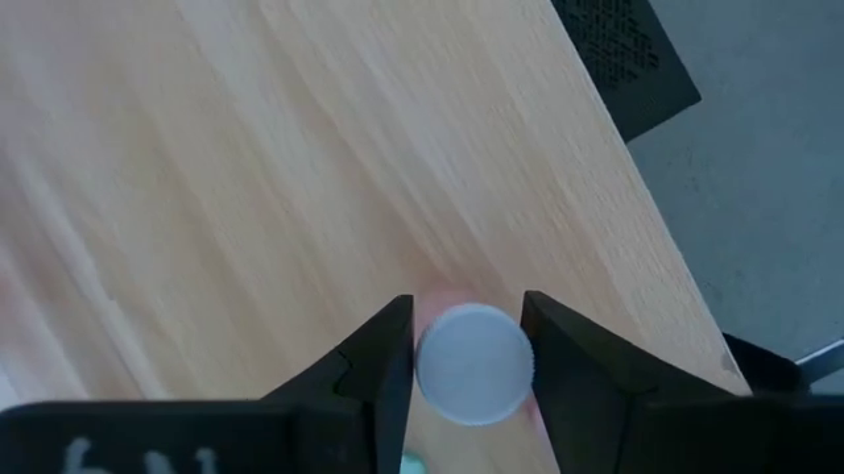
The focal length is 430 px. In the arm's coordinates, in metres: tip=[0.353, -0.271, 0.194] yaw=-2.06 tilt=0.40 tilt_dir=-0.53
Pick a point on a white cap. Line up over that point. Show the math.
White cap: at (472, 349)
Where the gripper would land: (469, 312)
Error right in the image ≈ -0.001 m
Error up in the image ≈ -0.005 m
Image right, in the arm's axes = (cos(yaw), sin(yaw)) = (cos(-2.06), sin(-2.06)) = (-0.470, -0.883)
Image up, in the arm's axes = (-sin(yaw), cos(yaw)) = (0.883, -0.470)
Move = error right * image right + error up * image up = -0.001 * (-0.470, -0.883) + (-0.005) * (0.883, -0.470) = (-0.004, 0.003) m
Goal = tip + move = (0.353, -0.271) + (-0.004, 0.003) = (0.349, -0.268) m
Distance to move = sqrt((-0.004)^2 + 0.003^2) = 0.005 m
Lined up before the move (within 0.02 m)? 0.005 < 0.02, so yes
